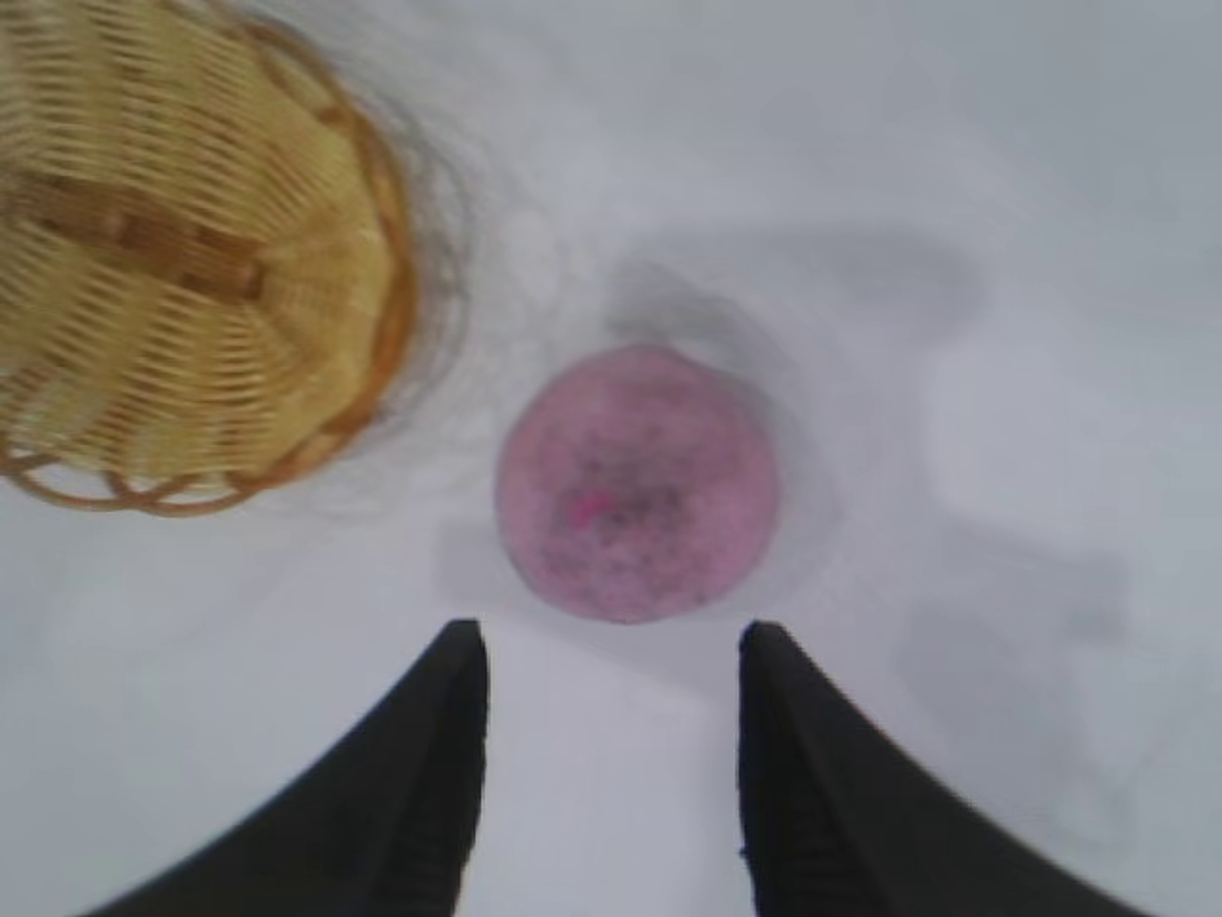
How much is the width of the peach? -> 61 millimeters
Seen from the camera, which is farther off, the basket or the peach? -> The basket
